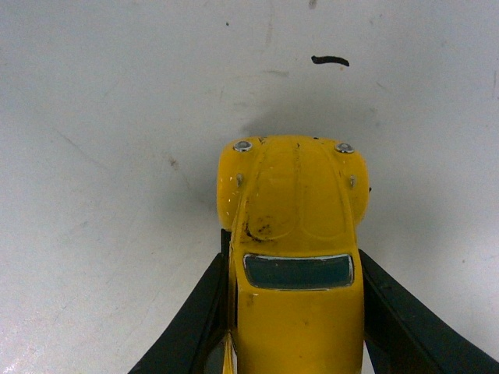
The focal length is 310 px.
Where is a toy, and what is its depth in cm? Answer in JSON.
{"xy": [292, 226], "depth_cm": 8.2}
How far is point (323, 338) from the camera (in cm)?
7.4
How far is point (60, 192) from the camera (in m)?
0.103
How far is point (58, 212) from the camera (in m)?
0.104
